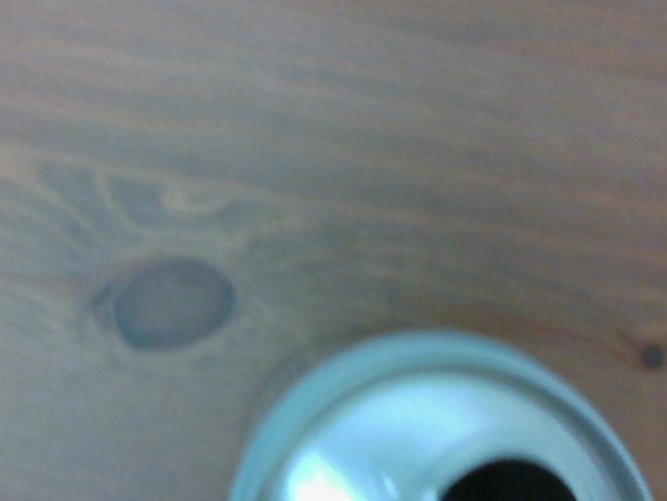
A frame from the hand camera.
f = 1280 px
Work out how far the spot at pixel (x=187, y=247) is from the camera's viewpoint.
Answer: 27.7 centimetres
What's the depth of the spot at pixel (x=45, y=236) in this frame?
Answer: 27.5 centimetres
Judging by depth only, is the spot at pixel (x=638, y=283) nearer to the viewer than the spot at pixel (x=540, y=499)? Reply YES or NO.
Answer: NO
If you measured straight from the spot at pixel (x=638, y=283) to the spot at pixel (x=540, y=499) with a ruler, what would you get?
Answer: 10.8 centimetres
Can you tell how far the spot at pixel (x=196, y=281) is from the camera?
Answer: 27.7 centimetres
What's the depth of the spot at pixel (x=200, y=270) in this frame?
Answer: 27.7 centimetres
